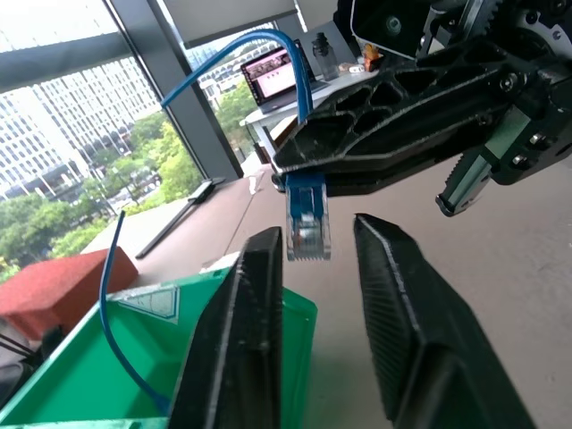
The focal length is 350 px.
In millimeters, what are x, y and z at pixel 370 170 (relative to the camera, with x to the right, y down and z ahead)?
(23, -12, 97)

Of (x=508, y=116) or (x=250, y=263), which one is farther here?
(x=508, y=116)

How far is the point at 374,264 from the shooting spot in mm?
79

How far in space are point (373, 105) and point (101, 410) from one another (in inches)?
11.05

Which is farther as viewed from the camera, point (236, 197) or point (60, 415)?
point (236, 197)

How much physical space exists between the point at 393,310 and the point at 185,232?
54.2 centimetres

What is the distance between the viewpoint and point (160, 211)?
2.325 feet

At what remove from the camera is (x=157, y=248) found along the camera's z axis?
57.2cm

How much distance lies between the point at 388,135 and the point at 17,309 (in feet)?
1.643

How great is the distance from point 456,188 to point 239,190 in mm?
527

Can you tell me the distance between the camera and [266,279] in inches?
2.85

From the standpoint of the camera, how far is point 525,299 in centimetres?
22.1

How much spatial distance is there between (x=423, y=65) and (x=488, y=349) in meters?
0.077

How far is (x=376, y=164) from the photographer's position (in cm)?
9.5

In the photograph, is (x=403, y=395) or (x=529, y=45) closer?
(x=403, y=395)

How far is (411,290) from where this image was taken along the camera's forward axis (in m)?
0.064

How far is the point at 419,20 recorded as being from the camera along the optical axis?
148mm

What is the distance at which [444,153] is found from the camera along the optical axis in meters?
0.107

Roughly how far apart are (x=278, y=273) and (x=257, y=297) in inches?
0.47

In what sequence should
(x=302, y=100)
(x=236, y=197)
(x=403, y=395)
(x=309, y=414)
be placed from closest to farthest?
(x=403, y=395) < (x=302, y=100) < (x=309, y=414) < (x=236, y=197)

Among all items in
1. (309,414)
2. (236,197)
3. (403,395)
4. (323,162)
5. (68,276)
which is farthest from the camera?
(236,197)

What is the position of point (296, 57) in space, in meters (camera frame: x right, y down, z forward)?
(0.004, -0.056, 0.126)

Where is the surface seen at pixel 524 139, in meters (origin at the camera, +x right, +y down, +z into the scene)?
(0.069, -0.022, 0.102)
